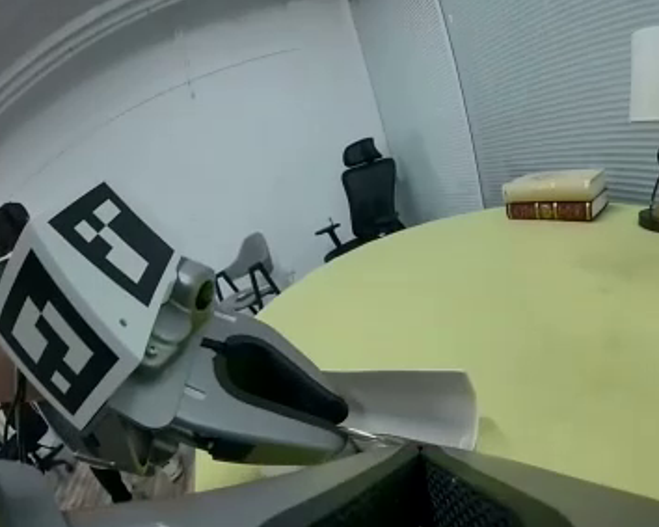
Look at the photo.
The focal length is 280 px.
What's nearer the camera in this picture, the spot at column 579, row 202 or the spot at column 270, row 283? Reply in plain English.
From the camera's viewpoint, the closer of the spot at column 579, row 202 and the spot at column 270, row 283 is the spot at column 579, row 202.
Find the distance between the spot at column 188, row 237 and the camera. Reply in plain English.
In this image, the depth of the spot at column 188, row 237 is roughly 244 cm.
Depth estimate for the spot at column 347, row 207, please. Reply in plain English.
From the lens, the spot at column 347, row 207 is about 247 cm away.
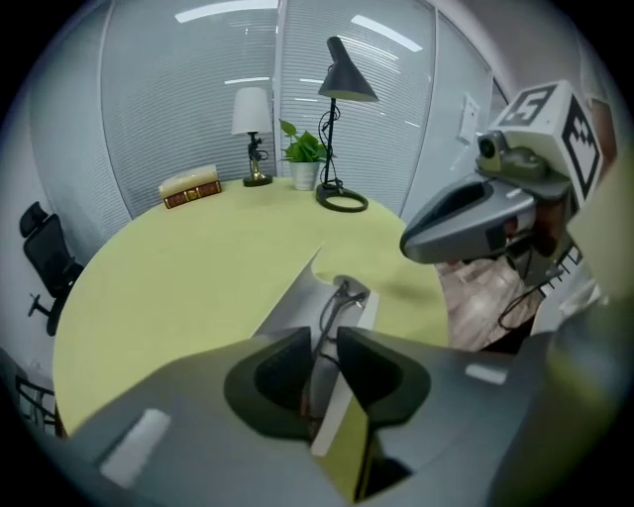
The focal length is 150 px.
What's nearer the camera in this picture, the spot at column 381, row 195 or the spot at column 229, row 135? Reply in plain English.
From the camera's viewpoint, the closer of the spot at column 381, row 195 and the spot at column 229, row 135 is the spot at column 229, row 135.
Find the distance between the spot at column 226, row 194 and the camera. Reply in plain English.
In this image, the depth of the spot at column 226, row 194 is roughly 47 cm.
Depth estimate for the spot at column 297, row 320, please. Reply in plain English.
From the lens, the spot at column 297, row 320 is about 15 cm away.
